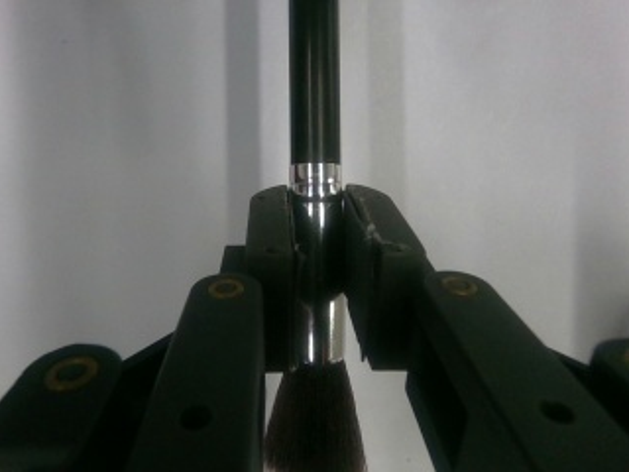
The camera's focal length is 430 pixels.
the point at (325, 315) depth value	0.091 metres
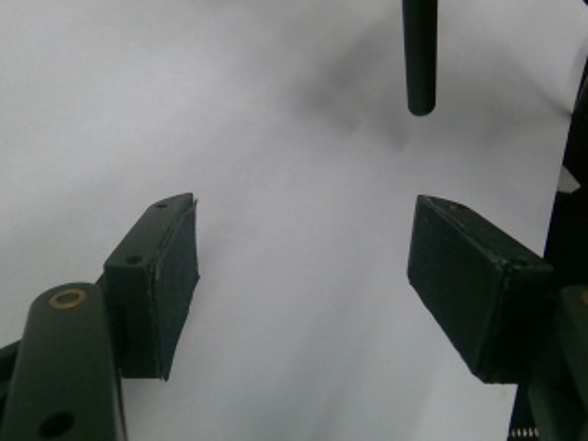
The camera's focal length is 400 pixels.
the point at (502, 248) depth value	0.069 metres
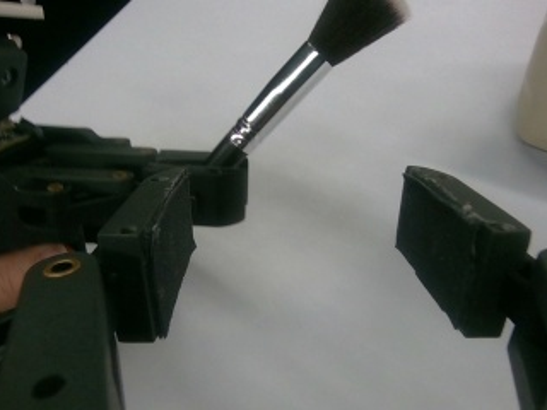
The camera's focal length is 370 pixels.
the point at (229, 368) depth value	0.203 metres
